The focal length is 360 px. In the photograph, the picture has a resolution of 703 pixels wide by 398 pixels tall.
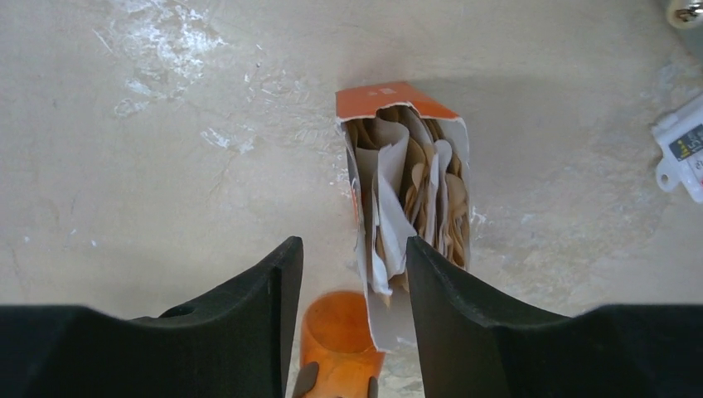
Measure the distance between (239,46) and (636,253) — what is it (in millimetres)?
377

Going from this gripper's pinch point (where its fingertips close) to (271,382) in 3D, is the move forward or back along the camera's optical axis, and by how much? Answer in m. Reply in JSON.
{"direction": "back", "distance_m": 0.056}

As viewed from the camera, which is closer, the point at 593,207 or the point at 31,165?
the point at 593,207

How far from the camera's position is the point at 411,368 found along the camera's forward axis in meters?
0.396

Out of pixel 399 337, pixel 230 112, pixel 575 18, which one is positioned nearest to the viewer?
pixel 399 337

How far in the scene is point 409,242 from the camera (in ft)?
0.457

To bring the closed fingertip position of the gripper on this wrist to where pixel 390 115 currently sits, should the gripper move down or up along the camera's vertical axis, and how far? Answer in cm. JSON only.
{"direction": "up", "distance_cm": 6.0}

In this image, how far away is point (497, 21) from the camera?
0.825 feet

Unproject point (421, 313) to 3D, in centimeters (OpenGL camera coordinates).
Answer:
(2.0, -3.4, -11.4)

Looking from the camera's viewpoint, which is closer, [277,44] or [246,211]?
[277,44]

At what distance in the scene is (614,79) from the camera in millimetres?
261

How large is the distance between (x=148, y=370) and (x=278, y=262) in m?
0.063

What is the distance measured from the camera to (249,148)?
303 mm

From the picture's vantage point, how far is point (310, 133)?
0.966ft

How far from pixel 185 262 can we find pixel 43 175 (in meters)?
0.148

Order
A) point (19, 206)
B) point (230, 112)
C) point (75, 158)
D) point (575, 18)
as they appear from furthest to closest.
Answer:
point (19, 206) > point (75, 158) > point (230, 112) > point (575, 18)

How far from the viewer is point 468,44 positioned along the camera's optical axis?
25.9 cm

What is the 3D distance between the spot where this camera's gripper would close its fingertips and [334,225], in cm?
18.0

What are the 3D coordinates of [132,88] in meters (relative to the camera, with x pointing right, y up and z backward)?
(-0.184, 0.095, -0.290)

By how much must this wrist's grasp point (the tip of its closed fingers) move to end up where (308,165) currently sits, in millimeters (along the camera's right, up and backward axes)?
(-40, 49, -157)

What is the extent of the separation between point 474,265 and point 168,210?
0.290 metres

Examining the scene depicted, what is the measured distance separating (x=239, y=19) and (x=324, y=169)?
5.09 inches

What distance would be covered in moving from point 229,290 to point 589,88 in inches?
11.39

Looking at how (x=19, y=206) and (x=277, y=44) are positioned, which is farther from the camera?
(x=19, y=206)

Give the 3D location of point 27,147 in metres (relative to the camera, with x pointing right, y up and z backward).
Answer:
(-0.296, 0.052, -0.318)

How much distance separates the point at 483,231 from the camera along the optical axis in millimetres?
320

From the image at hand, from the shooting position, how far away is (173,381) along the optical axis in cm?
5.1
